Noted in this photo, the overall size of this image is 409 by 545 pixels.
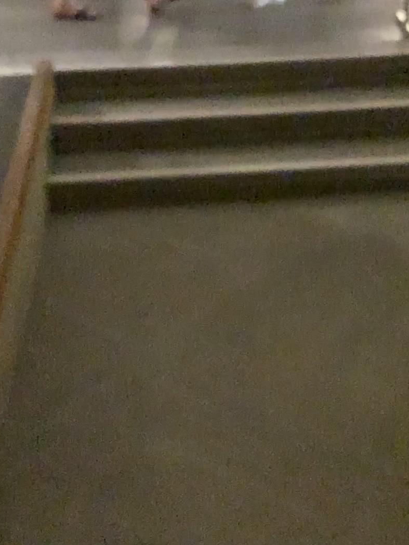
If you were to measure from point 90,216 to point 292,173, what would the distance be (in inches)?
34.5

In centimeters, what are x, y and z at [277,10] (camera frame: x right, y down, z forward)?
(42, -152, 480)

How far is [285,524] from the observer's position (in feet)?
6.55

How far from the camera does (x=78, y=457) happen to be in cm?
223

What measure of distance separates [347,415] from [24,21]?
3.26m

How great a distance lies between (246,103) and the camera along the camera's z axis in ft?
12.8

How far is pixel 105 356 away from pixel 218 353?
34cm

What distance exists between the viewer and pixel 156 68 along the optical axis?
3926 millimetres

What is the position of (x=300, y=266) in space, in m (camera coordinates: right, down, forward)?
(0.35, -0.02, 3.05)

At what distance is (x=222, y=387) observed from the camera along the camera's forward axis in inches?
96.7

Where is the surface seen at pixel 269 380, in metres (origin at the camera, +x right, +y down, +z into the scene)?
(0.19, 0.31, 2.48)

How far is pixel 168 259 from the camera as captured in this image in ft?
10.3

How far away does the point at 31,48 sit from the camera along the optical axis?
4.25 metres

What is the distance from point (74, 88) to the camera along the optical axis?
3.86 meters

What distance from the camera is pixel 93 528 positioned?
6.61ft
